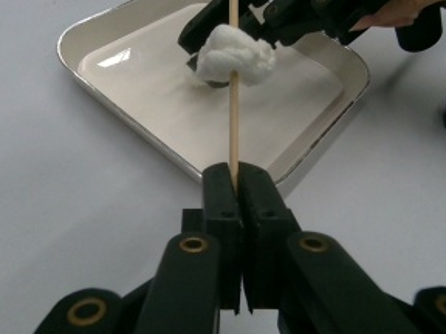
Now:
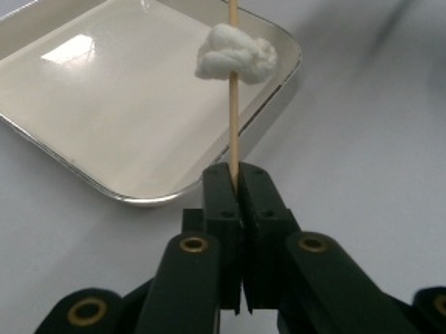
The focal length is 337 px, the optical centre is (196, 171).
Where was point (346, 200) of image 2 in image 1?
[407, 212]
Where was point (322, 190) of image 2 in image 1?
[385, 201]
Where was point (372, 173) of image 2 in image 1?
[431, 192]
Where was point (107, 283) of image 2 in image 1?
hidden
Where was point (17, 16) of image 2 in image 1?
[115, 11]
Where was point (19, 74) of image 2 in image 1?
[111, 64]
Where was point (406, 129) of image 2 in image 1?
out of view
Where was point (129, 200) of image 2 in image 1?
hidden
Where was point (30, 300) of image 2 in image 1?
[126, 264]
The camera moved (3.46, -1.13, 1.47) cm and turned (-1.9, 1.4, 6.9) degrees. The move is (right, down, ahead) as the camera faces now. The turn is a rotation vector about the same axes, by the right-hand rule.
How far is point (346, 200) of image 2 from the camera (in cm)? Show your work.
Same point in image 1: (407, 212)
Lens distortion: small
With the camera's turn undone = (407, 212) rotated by (1.9, -1.4, -6.9) degrees = (398, 176)
Disparity in x = 398 - 346 = 52 px
Pixels from centre = 398 - 196 = 202 px
Depth = (focal length · move right - pixels from centre · move ahead) / disparity = (337 · 3.46 - 202 · 1.47) / 52 = (1166.02 - 296.94) / 52 = 869.08 / 52 = 16.7 cm
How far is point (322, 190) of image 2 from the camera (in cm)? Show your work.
Same point in image 1: (385, 201)
Lens distortion: small
With the camera's turn undone = (385, 201) rotated by (1.9, -1.4, -6.9) degrees = (376, 167)
Disparity in x = 376 - 322 = 54 px
Pixels from centre = 376 - 196 = 180 px
Depth = (focal length · move right - pixels from centre · move ahead) / disparity = (337 · 3.46 - 180 · 1.47) / 54 = (1166.02 - 264.6) / 54 = 901.42 / 54 = 16.7 cm
